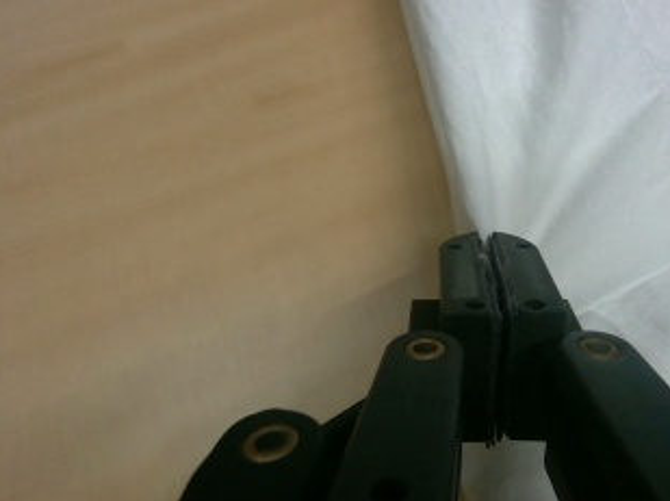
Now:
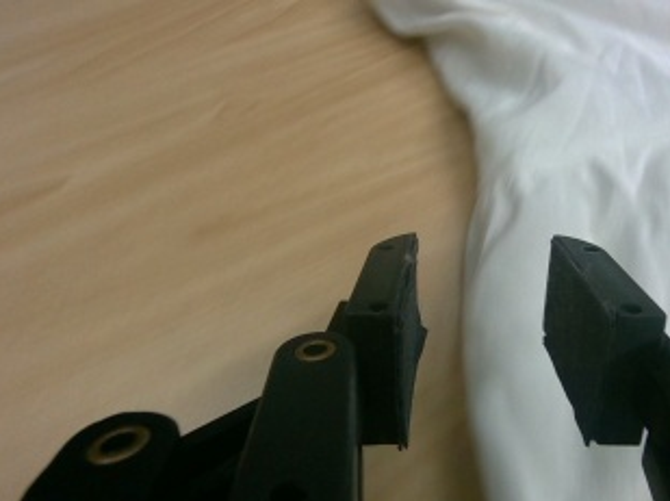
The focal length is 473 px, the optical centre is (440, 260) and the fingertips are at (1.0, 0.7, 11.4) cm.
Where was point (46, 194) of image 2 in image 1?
[104, 53]
